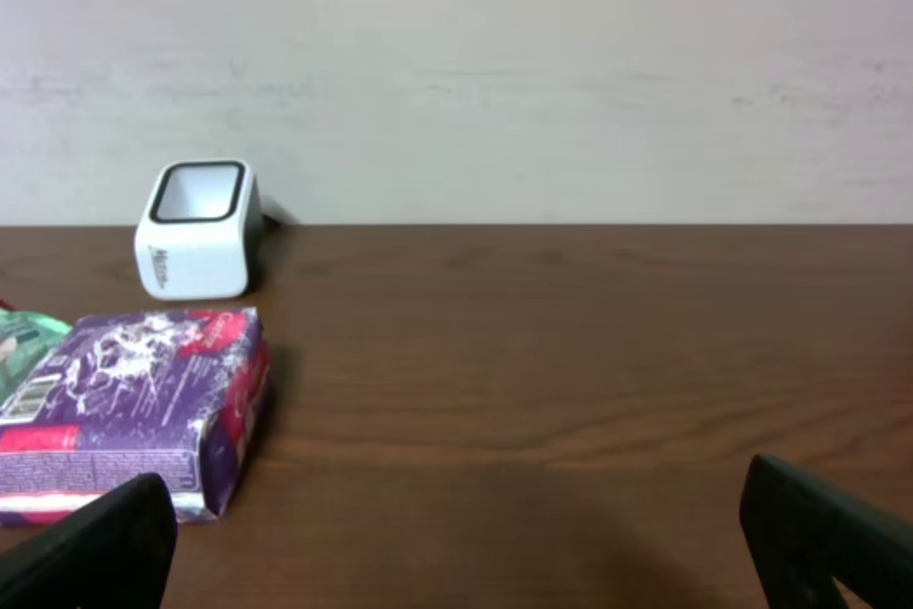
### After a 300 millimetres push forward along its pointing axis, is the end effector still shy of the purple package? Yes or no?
no

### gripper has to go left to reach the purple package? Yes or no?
yes

